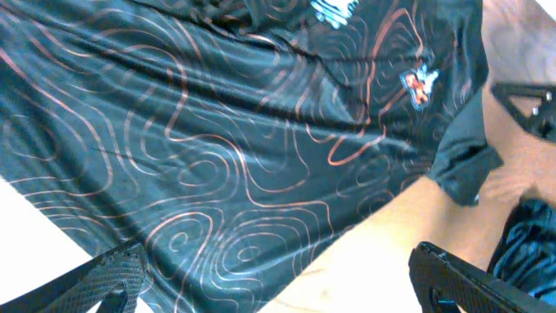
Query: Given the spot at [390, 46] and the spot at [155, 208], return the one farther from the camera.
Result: The spot at [390, 46].
